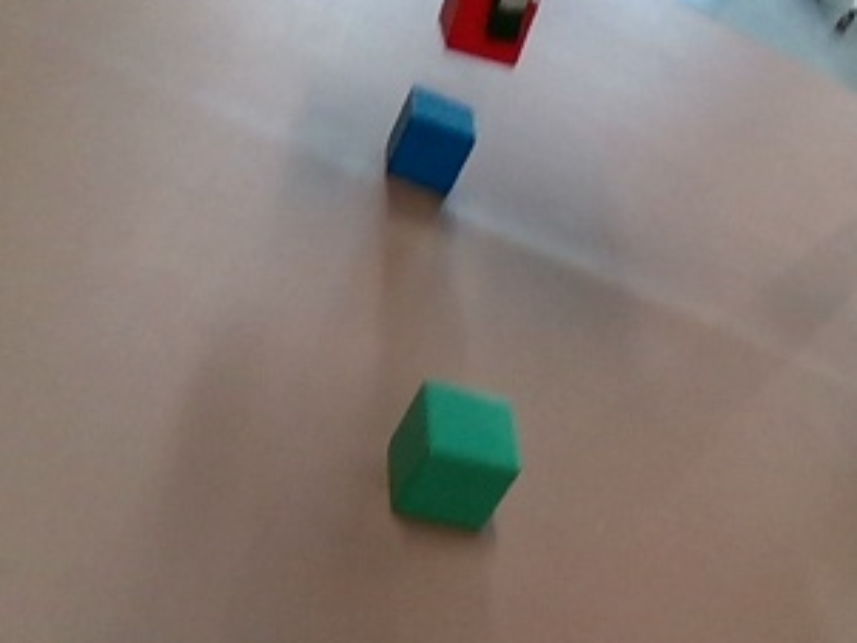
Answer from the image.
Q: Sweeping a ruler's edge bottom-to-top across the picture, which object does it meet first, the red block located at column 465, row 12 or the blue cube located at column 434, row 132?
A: The blue cube.
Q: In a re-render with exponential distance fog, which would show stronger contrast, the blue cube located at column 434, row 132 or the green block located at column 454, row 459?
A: The green block.
